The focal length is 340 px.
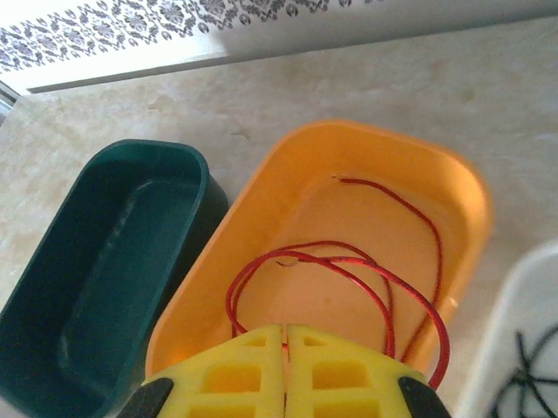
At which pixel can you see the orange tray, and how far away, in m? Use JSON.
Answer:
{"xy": [262, 200], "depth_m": 0.281}

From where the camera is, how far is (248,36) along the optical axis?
0.422 meters

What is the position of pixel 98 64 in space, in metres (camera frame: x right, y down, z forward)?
(-0.281, -0.231, 0.527)

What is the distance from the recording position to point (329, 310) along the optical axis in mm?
269

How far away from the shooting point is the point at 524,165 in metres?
0.265

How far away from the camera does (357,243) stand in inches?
11.14

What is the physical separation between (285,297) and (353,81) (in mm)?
234

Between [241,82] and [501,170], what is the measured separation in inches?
11.80

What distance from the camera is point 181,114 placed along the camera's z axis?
438 mm

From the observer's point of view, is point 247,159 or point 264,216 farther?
point 247,159

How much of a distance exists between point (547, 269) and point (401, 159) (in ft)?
0.402

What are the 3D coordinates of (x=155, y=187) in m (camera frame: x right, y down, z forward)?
(-0.141, -0.029, 0.391)

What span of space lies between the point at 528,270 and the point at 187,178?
31.1cm

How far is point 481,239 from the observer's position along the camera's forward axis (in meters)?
0.195

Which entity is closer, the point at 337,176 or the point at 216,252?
the point at 216,252

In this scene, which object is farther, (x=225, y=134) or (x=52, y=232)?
(x=225, y=134)

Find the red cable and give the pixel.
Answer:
(348,261)

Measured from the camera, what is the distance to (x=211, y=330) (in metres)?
0.280

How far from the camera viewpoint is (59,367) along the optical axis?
0.332 m
